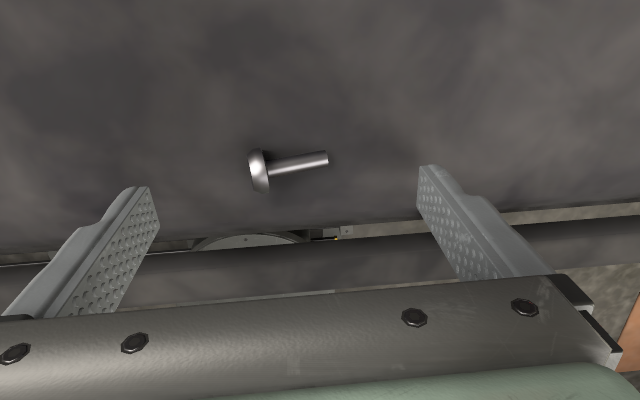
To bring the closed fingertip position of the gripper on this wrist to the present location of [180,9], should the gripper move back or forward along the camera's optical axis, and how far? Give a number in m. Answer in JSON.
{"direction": "back", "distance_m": 0.023}

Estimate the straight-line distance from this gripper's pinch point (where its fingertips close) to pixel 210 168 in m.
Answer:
0.038

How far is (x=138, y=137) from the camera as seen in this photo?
0.162 meters

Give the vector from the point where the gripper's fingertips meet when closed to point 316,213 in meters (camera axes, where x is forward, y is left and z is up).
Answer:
(0.032, -0.012, -0.008)

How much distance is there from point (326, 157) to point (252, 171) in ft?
0.109

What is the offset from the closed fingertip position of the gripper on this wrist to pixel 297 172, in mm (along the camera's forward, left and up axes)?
(6, -4, 11)

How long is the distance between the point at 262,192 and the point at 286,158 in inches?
0.71

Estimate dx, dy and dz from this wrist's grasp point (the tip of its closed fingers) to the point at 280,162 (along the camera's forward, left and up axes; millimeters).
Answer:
(1, 3, 14)

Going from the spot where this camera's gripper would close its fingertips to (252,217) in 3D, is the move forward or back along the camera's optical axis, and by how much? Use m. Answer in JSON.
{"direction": "forward", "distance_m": 0.030}

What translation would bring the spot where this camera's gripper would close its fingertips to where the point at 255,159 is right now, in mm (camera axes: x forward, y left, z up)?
(-6, 13, 15)

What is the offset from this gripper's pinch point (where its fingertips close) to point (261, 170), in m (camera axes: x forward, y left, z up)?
(-0.007, 0.010, 0.010)

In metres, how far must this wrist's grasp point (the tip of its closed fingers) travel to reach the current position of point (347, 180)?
0.033

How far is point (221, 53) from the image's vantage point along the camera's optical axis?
0.149 metres

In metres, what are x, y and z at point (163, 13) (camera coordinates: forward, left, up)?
(0.141, 0.057, 0.068)

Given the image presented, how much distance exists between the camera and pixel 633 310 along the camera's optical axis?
4.829 ft

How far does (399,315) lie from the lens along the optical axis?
0.071m

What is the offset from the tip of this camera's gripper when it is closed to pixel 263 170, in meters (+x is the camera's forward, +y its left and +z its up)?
(-0.007, 0.009, 0.010)

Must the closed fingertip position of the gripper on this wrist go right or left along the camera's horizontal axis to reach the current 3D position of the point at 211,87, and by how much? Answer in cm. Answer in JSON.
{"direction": "left", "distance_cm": 3.0}

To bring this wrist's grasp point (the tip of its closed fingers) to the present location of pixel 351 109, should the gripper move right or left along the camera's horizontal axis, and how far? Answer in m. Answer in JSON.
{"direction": "right", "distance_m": 0.027}
